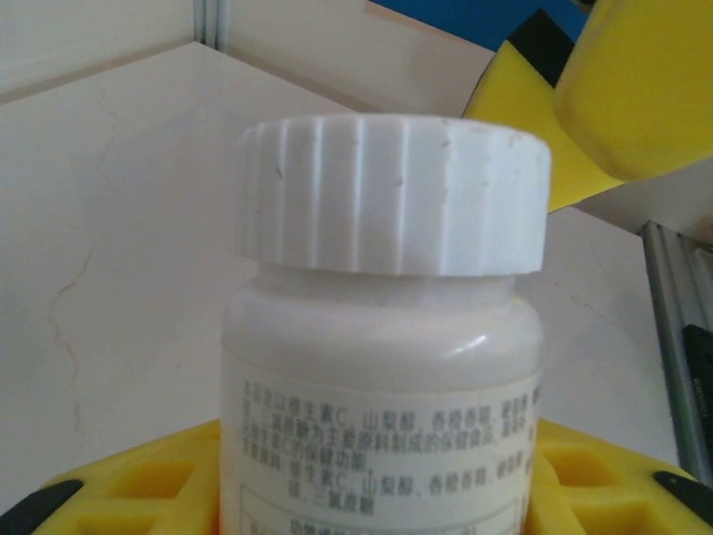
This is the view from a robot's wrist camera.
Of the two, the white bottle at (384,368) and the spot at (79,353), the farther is the spot at (79,353).
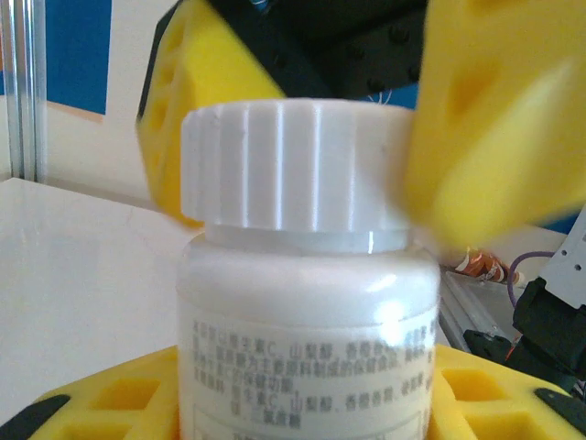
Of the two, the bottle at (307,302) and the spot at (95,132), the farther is the spot at (95,132).
